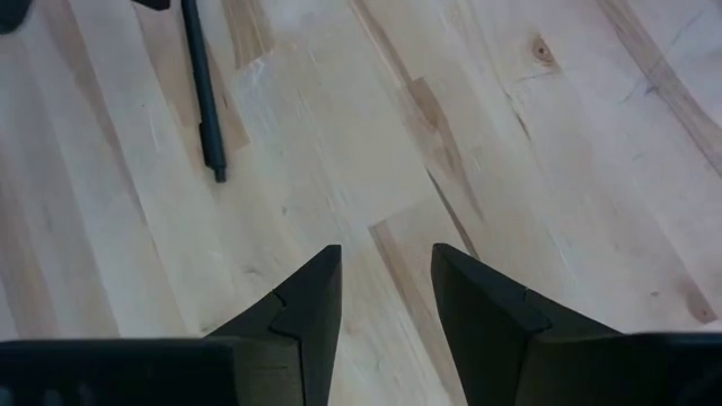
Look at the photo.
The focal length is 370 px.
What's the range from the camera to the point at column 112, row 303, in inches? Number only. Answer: 9.3
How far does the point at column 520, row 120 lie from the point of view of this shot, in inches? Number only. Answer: 7.6
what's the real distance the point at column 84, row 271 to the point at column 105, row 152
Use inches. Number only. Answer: 3.2
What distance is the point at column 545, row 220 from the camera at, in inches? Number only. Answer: 7.4
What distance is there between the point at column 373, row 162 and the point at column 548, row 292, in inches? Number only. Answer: 4.5
